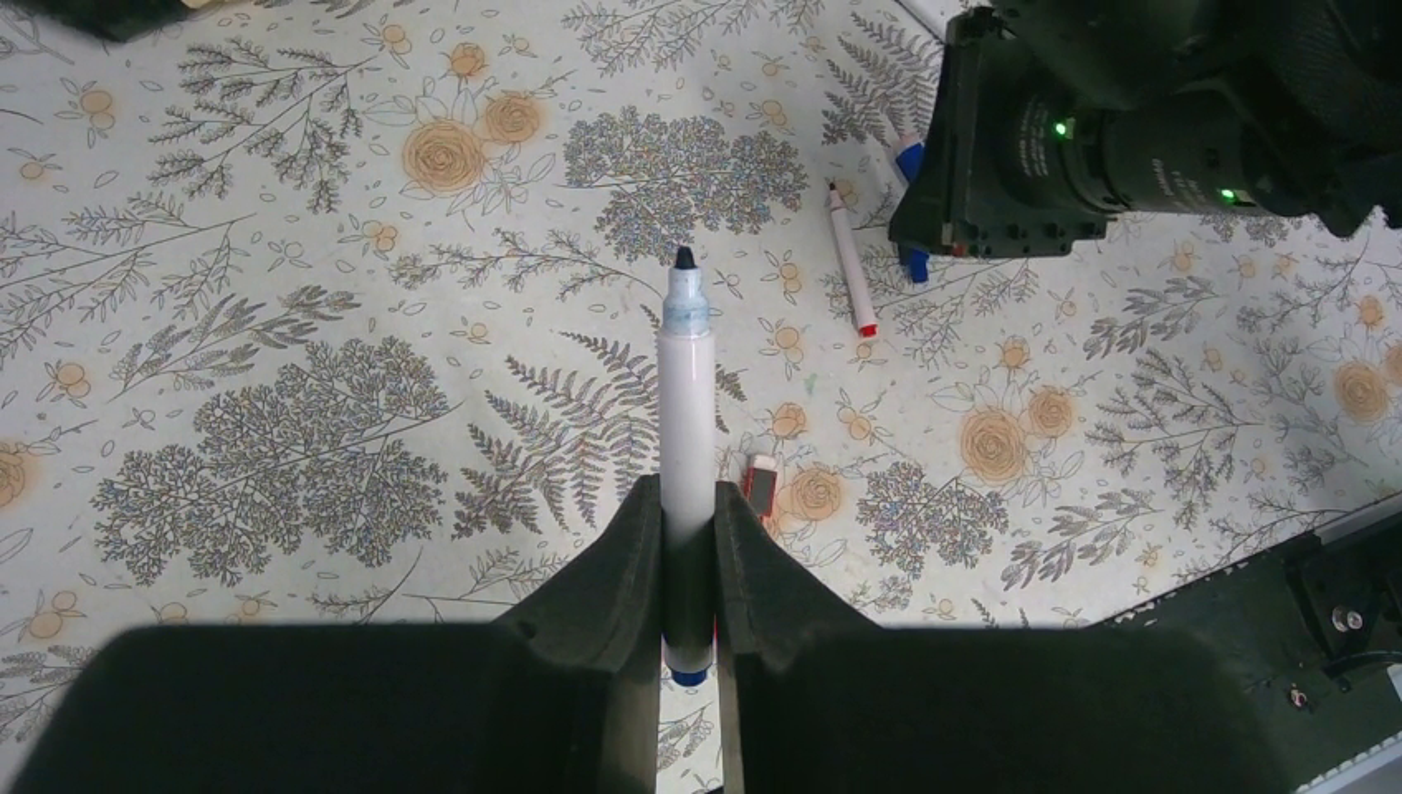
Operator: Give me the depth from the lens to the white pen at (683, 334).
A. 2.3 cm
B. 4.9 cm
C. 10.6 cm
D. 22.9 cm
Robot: C.
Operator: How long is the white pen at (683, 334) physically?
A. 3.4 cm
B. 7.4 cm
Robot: B.
